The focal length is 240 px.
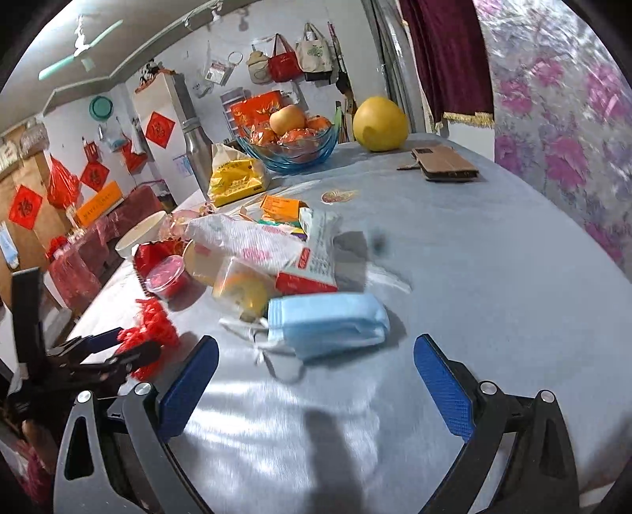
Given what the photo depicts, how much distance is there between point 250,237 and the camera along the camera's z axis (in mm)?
199

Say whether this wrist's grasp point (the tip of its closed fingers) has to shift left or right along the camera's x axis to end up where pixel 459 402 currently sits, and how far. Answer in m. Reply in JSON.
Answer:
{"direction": "right", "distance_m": 0.048}

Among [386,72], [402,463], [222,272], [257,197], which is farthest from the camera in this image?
[386,72]

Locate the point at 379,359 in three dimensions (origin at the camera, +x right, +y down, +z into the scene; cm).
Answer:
(3.8, 5.8, 14.4)

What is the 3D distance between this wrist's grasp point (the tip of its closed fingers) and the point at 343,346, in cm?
2.7

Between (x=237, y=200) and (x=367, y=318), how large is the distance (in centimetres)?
42.9

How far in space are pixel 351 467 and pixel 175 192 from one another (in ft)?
9.71

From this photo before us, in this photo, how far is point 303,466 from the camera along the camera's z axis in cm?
10.1

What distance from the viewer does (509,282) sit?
0.15 metres

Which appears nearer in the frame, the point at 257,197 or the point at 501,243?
the point at 501,243

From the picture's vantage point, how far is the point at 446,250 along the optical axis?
0.20 metres

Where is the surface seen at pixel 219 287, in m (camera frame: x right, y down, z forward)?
(-0.078, 0.015, 0.178)

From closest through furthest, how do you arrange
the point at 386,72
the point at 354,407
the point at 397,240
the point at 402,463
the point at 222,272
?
the point at 402,463 → the point at 354,407 → the point at 222,272 → the point at 397,240 → the point at 386,72

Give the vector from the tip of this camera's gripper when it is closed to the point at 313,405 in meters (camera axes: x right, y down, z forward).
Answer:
(-0.004, 0.046, 0.001)

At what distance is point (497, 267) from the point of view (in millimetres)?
169

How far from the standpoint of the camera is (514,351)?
11.3cm

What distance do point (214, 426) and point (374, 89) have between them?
2.46 m

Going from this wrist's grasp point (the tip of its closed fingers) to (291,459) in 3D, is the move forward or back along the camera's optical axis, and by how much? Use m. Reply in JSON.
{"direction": "back", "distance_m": 0.024}

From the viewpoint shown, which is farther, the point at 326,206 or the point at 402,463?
the point at 326,206

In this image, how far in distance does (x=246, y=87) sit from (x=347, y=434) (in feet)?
8.92

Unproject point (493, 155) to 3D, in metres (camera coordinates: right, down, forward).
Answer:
(0.536, -0.346, 0.548)

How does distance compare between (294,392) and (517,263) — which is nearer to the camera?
(294,392)

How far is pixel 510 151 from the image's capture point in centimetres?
41.5

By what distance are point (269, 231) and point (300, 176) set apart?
320mm

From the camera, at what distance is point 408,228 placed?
246mm

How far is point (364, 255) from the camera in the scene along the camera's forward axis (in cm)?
23.0

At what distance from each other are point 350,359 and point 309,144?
1.510 ft
